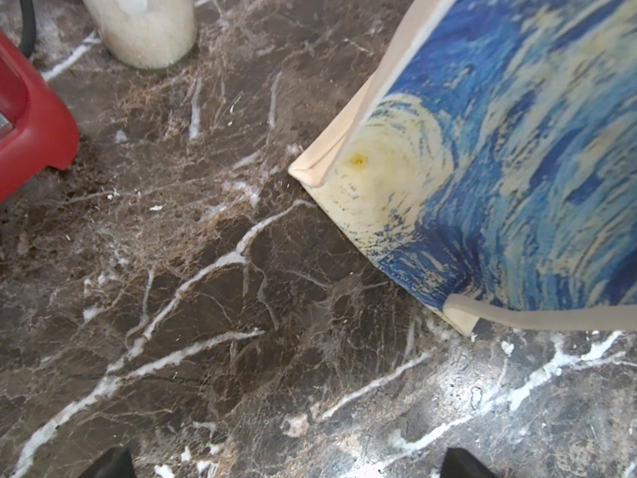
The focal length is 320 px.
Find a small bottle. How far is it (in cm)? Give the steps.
Pixel: (147, 27)
Edges: (100, 32), (197, 32)
Apparent size = 197 - 100 = 97 px
Real size ≈ 5.8 cm
Distance from the camera = focal length * real size / apparent size = 320 * 5.8 / 97 = 19.1 cm
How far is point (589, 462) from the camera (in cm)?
21.1
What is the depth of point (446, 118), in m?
0.143
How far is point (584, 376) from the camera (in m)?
0.221
